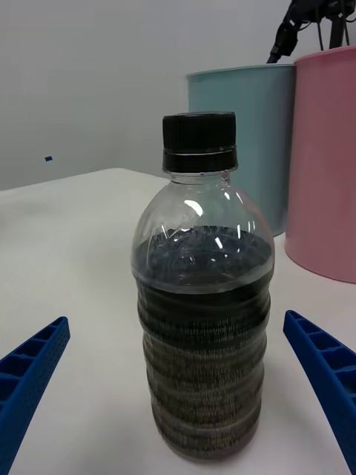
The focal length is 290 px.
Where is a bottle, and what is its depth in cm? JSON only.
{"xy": [203, 269], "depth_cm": 11.3}
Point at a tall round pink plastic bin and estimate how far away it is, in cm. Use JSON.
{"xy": [322, 211], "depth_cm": 30.3}
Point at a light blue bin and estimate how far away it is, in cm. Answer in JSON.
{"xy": [262, 106], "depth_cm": 34.0}
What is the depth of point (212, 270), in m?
0.113
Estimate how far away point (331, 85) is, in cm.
25.4
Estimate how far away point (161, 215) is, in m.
0.123
